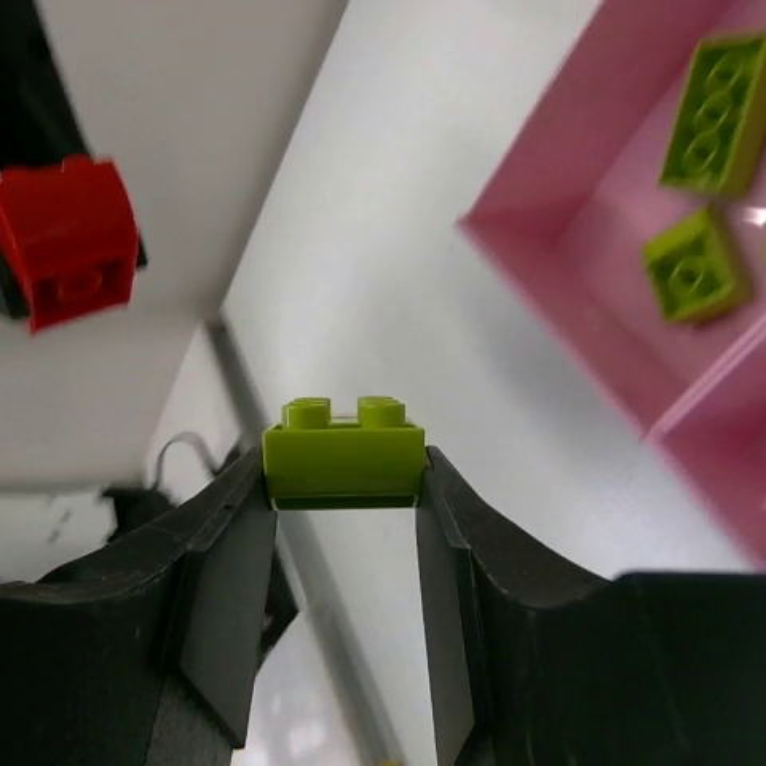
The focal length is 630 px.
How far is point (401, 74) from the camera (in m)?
0.50
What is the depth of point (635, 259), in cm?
31.4
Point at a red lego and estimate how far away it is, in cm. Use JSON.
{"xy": [64, 224], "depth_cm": 15.6}
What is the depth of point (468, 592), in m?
0.07
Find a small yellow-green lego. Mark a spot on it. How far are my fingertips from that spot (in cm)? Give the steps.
Where the fingertips would meet: at (346, 459), depth ≈ 14.9 cm
Small yellow-green lego: at (699, 280), depth ≈ 26.5 cm
Forward = object depth − fingertip depth = 26.5 − 14.9 = 11.6 cm
Right of the fingertips ≈ 14.5 cm
Down from the fingertips ≈ -6.1 cm
Total distance = √(forward² + right² + down²) = √(11.6² + 14.5² + (-6.1)²) = 19.5 cm
